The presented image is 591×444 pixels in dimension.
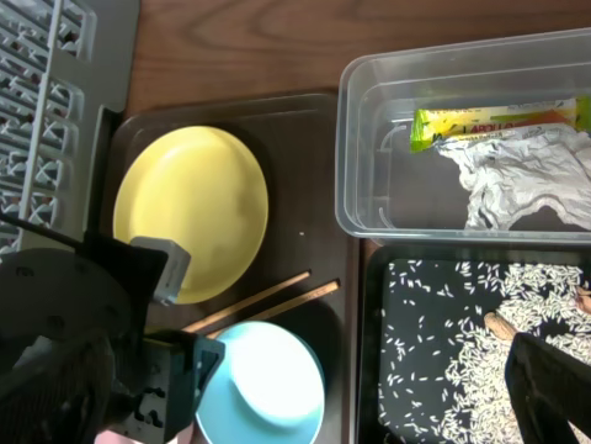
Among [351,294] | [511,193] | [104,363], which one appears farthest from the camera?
[351,294]

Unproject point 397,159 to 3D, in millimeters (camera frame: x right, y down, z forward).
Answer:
(94, -57, 365)

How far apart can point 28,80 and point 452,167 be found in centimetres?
47.7

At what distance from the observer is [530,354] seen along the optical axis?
0.277 feet

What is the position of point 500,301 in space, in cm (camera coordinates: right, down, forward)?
(16.8, 6.5, 32.3)

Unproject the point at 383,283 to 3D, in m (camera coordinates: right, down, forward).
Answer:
(0.079, 0.055, 0.357)

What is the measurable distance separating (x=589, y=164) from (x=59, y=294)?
0.354 meters

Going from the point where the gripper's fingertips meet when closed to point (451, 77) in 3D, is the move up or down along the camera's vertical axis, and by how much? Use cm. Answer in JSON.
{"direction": "up", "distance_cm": 14.3}

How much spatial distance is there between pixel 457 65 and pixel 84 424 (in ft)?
0.984

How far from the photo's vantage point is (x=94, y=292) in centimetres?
18.6

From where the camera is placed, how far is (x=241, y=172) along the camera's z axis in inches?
16.34

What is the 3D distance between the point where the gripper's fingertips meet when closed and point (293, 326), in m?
0.291

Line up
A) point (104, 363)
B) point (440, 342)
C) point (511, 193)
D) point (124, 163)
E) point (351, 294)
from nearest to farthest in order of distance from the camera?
point (104, 363) → point (511, 193) → point (440, 342) → point (351, 294) → point (124, 163)

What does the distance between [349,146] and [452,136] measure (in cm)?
10.2

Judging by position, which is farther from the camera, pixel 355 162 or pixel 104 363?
pixel 355 162

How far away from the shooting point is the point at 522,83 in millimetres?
300

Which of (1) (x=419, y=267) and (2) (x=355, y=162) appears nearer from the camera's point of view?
(2) (x=355, y=162)

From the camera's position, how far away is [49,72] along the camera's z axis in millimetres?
405

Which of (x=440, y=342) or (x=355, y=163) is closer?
(x=355, y=163)

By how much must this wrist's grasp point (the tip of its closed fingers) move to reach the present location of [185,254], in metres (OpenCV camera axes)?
(-0.081, -0.011, 0.195)

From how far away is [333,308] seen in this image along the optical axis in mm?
368

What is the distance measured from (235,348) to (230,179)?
6.67 inches

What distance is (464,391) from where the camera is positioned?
321mm

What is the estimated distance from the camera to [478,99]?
32.4 cm

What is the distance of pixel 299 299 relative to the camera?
1.243ft

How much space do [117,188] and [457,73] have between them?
374 millimetres

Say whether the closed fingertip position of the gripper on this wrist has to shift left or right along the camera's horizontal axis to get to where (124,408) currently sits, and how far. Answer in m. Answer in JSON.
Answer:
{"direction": "left", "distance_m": 0.107}
